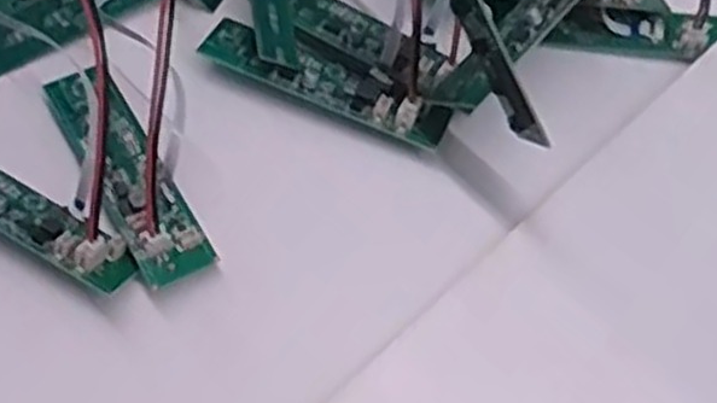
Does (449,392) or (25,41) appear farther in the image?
(25,41)

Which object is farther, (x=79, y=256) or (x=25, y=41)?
(x=25, y=41)

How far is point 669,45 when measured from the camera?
314mm

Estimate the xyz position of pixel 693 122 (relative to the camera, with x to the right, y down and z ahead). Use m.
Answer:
(0.105, -0.025, 0.302)

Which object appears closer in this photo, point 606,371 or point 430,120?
point 606,371

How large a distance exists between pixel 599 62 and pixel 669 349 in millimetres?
97

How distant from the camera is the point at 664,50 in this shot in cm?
31.4

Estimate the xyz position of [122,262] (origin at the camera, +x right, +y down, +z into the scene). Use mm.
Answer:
(-70, 18, 268)

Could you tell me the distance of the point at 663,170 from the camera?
295 mm

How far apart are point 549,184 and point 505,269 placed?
3.3 cm

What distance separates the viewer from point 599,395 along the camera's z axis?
0.865 ft

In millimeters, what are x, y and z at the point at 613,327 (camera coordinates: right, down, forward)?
(74, 37, 273)

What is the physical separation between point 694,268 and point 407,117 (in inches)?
3.81

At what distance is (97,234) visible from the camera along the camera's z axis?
0.26 m

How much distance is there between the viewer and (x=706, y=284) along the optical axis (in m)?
0.28

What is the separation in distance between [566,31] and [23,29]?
181 mm

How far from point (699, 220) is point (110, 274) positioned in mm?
178

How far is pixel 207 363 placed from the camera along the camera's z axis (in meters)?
0.25

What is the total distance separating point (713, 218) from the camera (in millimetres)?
289

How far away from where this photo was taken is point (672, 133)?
11.84 inches

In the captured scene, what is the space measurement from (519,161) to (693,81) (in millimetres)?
65
